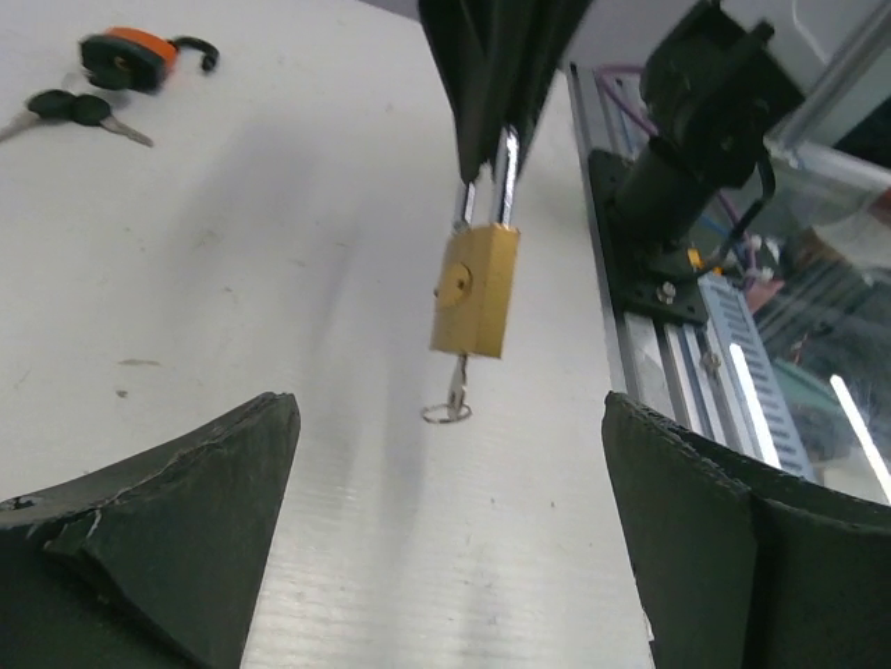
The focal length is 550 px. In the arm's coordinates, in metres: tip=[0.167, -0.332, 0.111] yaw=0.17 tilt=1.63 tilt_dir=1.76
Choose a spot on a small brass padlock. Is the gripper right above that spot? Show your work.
Small brass padlock: pixel (481, 254)
Going straight down, the gripper lands at: (384, 542)
Error right in the image: about 0.004 m
Error up in the image: about 0.042 m
Image right, in the arm's axes = (cos(yaw), sin(yaw)) = (cos(0.17), sin(0.17)) = (0.986, 0.169)
Image up, in the arm's axes = (-sin(yaw), cos(yaw)) = (-0.169, 0.986)
Move = error right * image right + error up * image up = 0.004 * (0.986, 0.169) + 0.042 * (-0.169, 0.986) = (-0.003, 0.042) m
Target = tip + move = (0.167, -0.332) + (-0.003, 0.042) = (0.164, -0.290) m
Length of the move = sqrt((-0.003)^2 + 0.042^2) = 0.042 m
Lined up (within 0.02 m)? 0.042 >= 0.02, so no
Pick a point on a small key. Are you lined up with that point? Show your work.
Small key: pixel (91, 112)
Going straight down, the gripper lands at: (384, 542)
Error right in the image: about -0.201 m
Error up in the image: about 0.223 m
Image right, in the arm's axes = (cos(yaw), sin(yaw)) = (cos(0.17), sin(0.17)) = (0.986, 0.169)
Image up, in the arm's axes = (-sin(yaw), cos(yaw)) = (-0.169, 0.986)
Move = error right * image right + error up * image up = -0.201 * (0.986, 0.169) + 0.223 * (-0.169, 0.986) = (-0.236, 0.186) m
Target = tip + move = (0.167, -0.332) + (-0.236, 0.186) = (-0.069, -0.146) m
Length of the move = sqrt((-0.236)^2 + 0.186^2) = 0.300 m
Lined up (within 0.02 m)? 0.300 >= 0.02, so no
